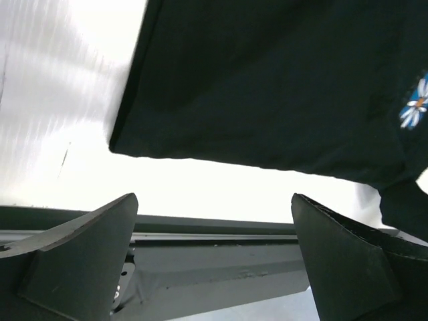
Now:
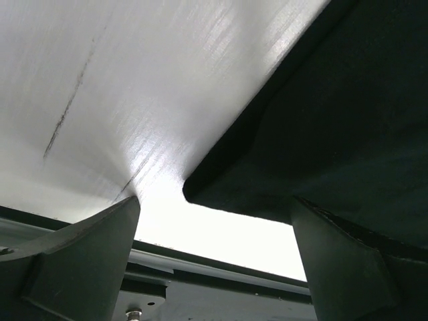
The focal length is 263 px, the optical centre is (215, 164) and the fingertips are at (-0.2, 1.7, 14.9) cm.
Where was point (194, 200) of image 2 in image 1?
[116, 150]
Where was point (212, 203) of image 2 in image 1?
[131, 151]
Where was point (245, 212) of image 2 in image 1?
[162, 156]
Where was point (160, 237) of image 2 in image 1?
[104, 196]
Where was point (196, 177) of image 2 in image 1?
[115, 132]
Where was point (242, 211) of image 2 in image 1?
[160, 155]
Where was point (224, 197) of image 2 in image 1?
[136, 144]
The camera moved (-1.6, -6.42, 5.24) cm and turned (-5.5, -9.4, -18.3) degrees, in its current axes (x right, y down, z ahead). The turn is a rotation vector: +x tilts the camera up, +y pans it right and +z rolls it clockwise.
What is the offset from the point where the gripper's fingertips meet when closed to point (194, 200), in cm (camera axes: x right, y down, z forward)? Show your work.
Match in image 1: (116, 150)
Lens distortion: small
With the camera's turn undone = (116, 150) rotated by (5.5, 9.4, 18.3) degrees = (174, 103)
Disparity in y = 103 − 200 = -97 px
Pixels from centre = 103 − 164 = -61 px
Depth = (focal length × move down − pixels from centre × move ahead) ÷ disparity = (263 × (-6.42) − (-61) × 5.24) ÷ (-97) = (-1688.46 − (-319.64)) ÷ (-97) = -1368.82 ÷ (-97) = 14.1 cm
Right of the camera = (x − centre x) × depth ÷ focal length = (194 − 215) × 14.1 ÷ 263 = -1.1 cm
Down from the camera = (y − centre y) × depth ÷ focal length = (200 − 164) × 14.1 ÷ 263 = 1.9 cm
From the fingertips = (right, down, depth) − fingertips = (-1.1, 1.9, 14.1) − (-0.2, 1.7, 14.9) = (-0.9, 0.2, -0.8) cm
Would closing now pinch that exact spot? yes
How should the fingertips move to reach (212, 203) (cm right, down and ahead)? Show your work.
Match in image 1: (131, 151)
Lens distortion: small
With the camera's turn undone = (131, 151) rotated by (5.5, 9.4, 18.3) degrees = (187, 108)
Disparity in y = 108 − 203 = -95 px
Pixels from centre = 108 − 164 = -56 px
Depth = (focal length × move down − pixels from centre × move ahead) ÷ disparity = (263 × (-6.42) − (-56) × 5.24) ÷ (-95) = (-1688.46 − (-293.44)) ÷ (-95) = -1395.02 ÷ (-95) = 14.7 cm
Right of the camera = (x − centre x) × depth ÷ focal length = (212 − 215) × 14.7 ÷ 263 = -0.2 cm
Down from the camera = (y − centre y) × depth ÷ focal length = (203 − 164) × 14.7 ÷ 263 = 2.2 cm
From the fingertips = (right, down, depth) − fingertips = (-0.2, 2.2, 14.7) − (-0.2, 1.7, 14.9) = (0.0, 0.5, -0.2) cm
Would closing now pinch that exact spot? yes
